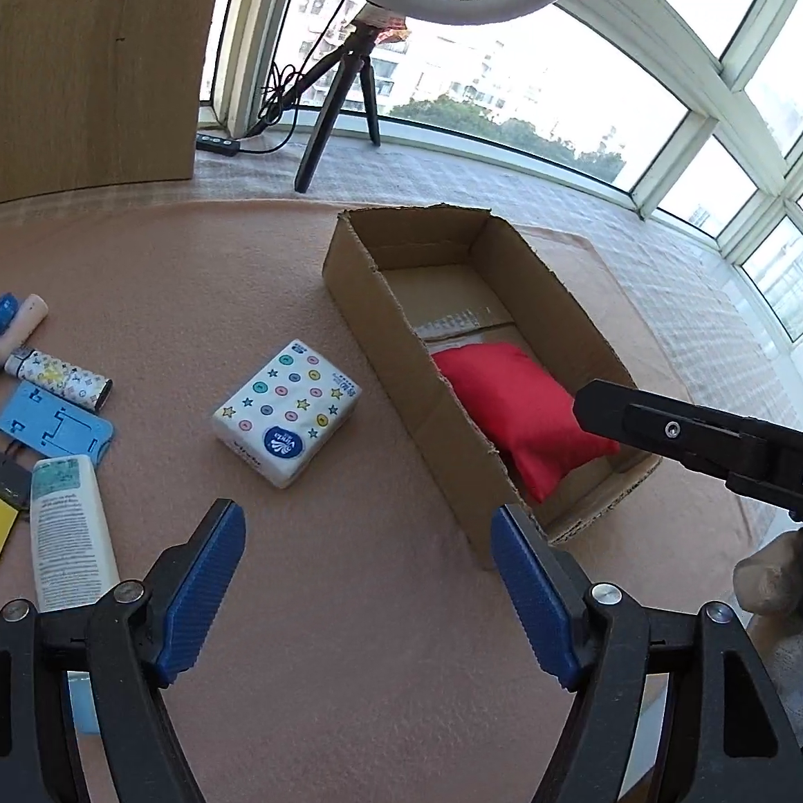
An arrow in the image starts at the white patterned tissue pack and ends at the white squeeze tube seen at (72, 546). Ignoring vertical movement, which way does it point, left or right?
left
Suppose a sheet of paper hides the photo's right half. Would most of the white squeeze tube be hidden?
no
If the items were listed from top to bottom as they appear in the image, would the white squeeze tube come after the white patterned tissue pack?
yes
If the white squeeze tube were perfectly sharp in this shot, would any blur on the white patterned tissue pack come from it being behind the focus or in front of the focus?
behind the focus
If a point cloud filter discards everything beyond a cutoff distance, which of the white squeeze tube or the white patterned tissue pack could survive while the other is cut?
the white squeeze tube
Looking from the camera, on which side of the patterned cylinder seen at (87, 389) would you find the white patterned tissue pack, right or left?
right
